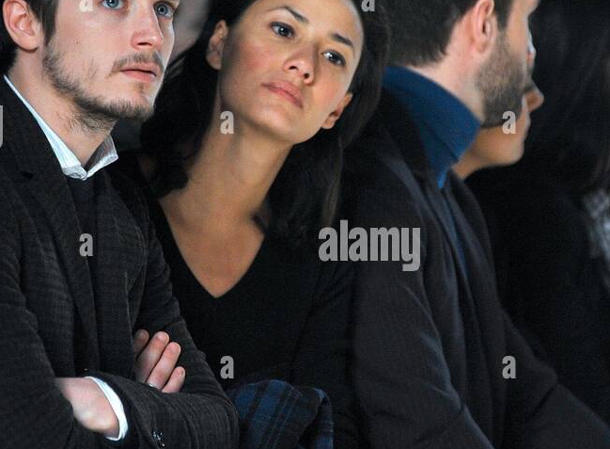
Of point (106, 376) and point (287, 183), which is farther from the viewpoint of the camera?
point (287, 183)

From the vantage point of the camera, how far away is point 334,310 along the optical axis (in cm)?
507

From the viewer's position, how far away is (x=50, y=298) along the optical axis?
4.10 metres

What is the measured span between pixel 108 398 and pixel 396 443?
109cm

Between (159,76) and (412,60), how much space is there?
4.08 ft

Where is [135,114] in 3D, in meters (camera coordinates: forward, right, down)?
(4.41, -0.23, -0.15)

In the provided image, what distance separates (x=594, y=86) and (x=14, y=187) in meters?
1.99

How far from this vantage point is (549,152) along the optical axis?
585 centimetres

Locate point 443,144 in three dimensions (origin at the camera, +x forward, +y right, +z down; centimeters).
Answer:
(552, 24, -14)

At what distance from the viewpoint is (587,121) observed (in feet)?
19.3

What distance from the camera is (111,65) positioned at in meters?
4.36

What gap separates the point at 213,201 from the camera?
4.96m

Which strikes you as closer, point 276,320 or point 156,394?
point 156,394

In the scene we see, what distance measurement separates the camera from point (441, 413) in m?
5.03

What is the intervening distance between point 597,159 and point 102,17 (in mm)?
1685

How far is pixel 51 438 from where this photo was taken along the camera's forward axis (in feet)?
12.7

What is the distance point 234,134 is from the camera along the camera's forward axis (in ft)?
16.3

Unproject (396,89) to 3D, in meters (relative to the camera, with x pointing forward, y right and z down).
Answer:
(5.59, 0.16, -0.23)

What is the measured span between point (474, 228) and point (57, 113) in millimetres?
1425

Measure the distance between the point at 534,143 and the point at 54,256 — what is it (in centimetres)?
187

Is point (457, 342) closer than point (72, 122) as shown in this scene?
No
